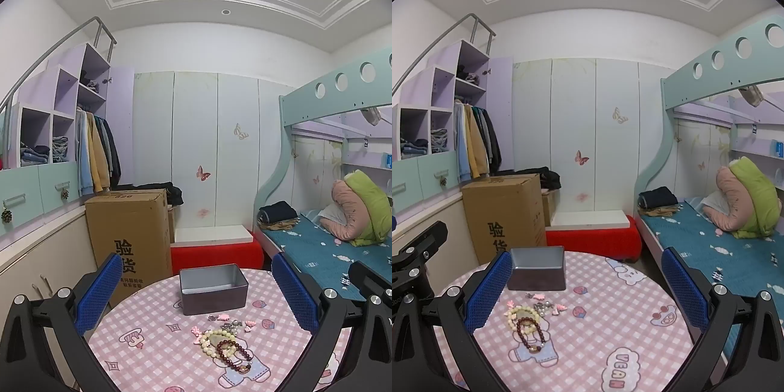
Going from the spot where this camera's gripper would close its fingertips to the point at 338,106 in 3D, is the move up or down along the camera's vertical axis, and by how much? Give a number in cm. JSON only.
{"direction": "up", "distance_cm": 59.8}

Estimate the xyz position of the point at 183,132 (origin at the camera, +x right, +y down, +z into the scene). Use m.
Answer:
(-0.116, -0.558, 1.581)

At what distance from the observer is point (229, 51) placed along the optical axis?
1433 millimetres

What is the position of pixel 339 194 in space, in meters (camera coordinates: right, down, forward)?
(1.262, -0.029, 1.290)

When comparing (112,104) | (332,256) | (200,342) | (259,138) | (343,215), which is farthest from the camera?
(259,138)

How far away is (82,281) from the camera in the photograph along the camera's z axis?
7.2 cm

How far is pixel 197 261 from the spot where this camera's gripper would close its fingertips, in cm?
137.0

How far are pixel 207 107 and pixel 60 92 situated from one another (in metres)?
1.230

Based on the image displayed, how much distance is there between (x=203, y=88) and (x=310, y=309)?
1.782 metres

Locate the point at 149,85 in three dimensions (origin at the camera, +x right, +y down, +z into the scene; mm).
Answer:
(-427, -1012, 1465)

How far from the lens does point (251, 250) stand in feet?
4.712

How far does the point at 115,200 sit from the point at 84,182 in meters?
0.298

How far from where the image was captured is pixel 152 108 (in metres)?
1.514

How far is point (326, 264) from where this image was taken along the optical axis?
0.891m

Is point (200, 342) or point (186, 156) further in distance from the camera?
point (186, 156)

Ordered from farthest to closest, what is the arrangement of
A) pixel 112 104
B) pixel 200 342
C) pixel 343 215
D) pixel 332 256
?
pixel 112 104 → pixel 343 215 → pixel 332 256 → pixel 200 342

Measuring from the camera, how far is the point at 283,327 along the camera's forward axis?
0.925 feet

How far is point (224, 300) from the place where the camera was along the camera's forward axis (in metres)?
0.349

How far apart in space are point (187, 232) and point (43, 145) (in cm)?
131.5

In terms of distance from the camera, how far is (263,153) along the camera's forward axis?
1.653m

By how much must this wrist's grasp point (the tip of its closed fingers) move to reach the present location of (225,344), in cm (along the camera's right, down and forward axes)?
(5.2, 23.0, 12.7)

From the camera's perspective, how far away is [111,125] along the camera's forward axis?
1433 millimetres

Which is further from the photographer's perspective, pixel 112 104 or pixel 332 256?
pixel 112 104

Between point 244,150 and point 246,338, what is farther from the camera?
point 244,150

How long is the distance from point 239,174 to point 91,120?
1316mm

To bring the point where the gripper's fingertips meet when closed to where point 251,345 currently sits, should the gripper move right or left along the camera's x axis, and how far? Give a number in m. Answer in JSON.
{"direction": "right", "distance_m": 0.100}

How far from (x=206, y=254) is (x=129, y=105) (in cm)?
141.8
